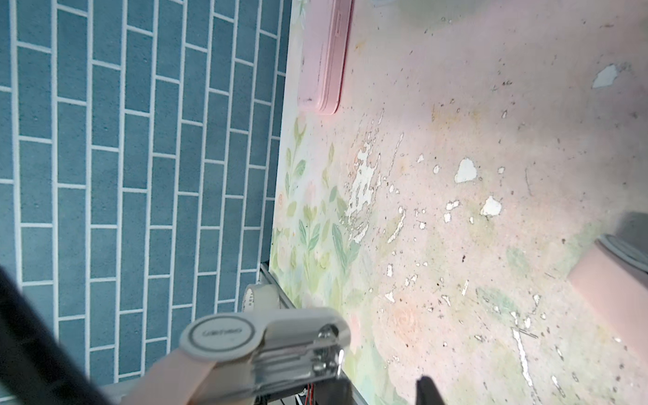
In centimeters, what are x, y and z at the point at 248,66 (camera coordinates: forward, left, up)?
(67.3, 14.3, 25.2)

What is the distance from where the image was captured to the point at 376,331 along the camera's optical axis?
12.86 inches

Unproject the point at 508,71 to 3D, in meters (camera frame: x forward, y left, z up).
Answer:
(0.200, -0.127, 0.084)

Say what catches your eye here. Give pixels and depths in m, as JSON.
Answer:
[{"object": "pink stapler", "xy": [235, 359], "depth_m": 0.101}]

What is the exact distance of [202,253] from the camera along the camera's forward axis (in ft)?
2.293

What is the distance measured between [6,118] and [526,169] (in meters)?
0.702

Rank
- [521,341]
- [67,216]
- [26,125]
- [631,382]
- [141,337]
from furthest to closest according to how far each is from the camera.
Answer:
1. [141,337]
2. [67,216]
3. [26,125]
4. [521,341]
5. [631,382]

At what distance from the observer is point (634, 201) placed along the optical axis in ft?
0.433

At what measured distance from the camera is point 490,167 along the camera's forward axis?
0.685ft

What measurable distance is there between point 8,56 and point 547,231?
0.722m

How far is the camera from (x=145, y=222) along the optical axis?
2.134 ft

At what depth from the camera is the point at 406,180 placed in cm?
29.4

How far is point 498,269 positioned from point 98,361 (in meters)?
0.741

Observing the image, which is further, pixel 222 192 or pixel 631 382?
pixel 222 192

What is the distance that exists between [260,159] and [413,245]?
1.634 ft

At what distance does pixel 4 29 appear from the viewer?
54.3 cm

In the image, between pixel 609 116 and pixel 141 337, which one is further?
pixel 141 337

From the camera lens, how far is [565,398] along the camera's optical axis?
6.09 inches
